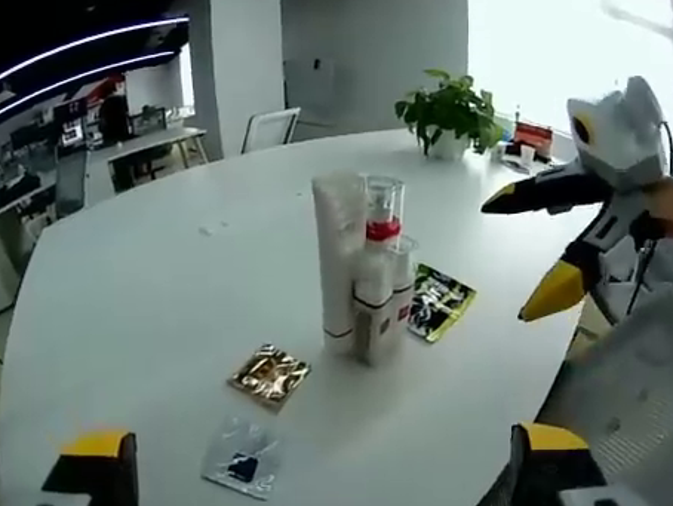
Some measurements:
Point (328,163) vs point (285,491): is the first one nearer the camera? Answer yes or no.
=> no
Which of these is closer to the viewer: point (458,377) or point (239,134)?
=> point (458,377)
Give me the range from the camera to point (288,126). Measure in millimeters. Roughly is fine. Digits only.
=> 1495
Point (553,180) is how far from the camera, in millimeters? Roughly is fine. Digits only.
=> 225
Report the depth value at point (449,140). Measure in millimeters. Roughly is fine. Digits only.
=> 990
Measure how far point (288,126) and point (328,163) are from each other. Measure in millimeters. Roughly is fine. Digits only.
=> 679
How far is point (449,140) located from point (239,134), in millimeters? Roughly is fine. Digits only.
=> 2317
